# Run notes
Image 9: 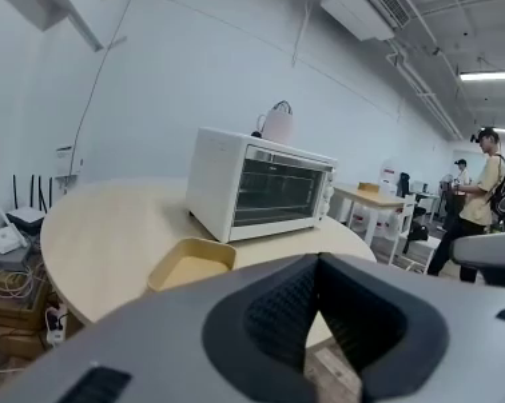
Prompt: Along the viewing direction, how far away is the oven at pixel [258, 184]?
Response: About 0.54 metres

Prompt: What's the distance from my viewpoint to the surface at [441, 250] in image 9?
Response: About 1.44 metres

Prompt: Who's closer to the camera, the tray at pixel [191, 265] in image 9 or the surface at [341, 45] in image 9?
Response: The tray at pixel [191, 265] in image 9

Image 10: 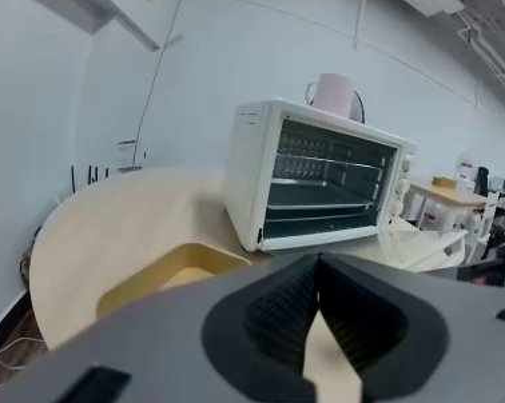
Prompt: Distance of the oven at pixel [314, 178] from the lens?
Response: About 0.63 metres

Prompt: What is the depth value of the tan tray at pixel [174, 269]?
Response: About 0.28 metres

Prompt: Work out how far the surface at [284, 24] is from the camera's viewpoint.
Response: About 1.41 metres

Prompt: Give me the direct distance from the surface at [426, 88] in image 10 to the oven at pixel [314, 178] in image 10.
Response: About 2.49 metres

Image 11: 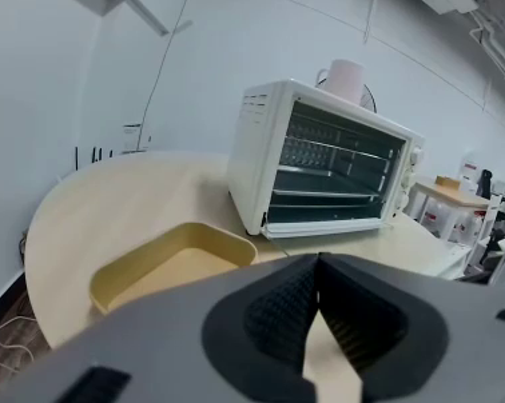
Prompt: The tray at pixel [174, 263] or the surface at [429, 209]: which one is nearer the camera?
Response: The tray at pixel [174, 263]

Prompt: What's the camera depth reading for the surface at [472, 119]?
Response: About 1.65 metres

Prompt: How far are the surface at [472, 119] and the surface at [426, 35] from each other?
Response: About 1.54 metres

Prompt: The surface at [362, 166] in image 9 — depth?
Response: About 2.82 metres

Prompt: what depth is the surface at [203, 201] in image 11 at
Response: About 0.47 metres

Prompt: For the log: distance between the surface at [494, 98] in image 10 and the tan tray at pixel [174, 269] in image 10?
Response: About 4.85 metres

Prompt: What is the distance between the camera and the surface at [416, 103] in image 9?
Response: About 3.00 metres

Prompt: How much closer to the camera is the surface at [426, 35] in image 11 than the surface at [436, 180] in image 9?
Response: 3.14 metres

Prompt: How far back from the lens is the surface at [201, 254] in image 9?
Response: About 0.42 metres

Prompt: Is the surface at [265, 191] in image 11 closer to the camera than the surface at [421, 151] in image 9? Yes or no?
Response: Yes

